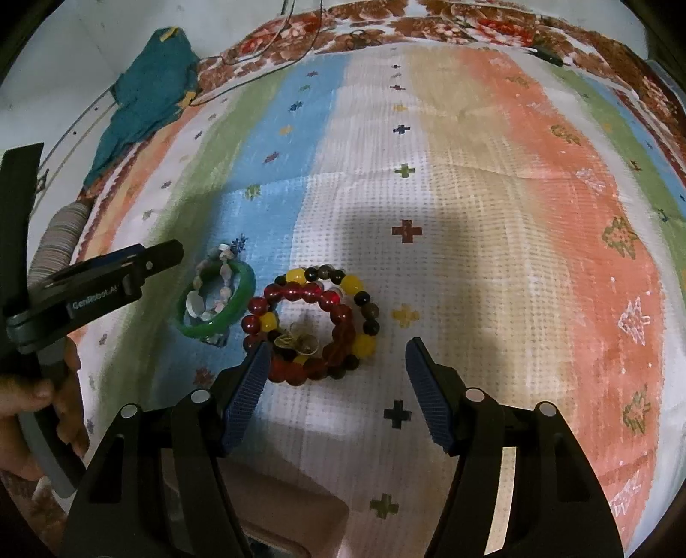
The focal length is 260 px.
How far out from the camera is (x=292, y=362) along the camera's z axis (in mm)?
147

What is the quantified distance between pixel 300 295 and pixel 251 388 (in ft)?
0.283

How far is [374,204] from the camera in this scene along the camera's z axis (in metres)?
0.187

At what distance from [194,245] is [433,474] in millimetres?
268

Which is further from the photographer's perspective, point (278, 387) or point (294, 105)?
point (294, 105)

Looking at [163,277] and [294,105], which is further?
[294,105]

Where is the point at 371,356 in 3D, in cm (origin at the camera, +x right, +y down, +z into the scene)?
(1.6, 4.3, 14.5)

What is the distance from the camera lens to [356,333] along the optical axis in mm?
151

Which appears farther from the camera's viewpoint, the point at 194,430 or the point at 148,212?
the point at 148,212

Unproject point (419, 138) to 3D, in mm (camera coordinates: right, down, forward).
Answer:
(70, -128, 207)

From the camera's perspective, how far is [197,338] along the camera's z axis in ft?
0.547

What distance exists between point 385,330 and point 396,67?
393 millimetres

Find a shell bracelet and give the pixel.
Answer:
(223, 275)

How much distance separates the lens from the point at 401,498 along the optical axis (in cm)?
10.3

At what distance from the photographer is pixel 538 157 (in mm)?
169

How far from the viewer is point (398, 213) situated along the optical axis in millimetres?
179

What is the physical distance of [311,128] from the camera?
261 millimetres

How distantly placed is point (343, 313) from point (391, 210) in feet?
0.266
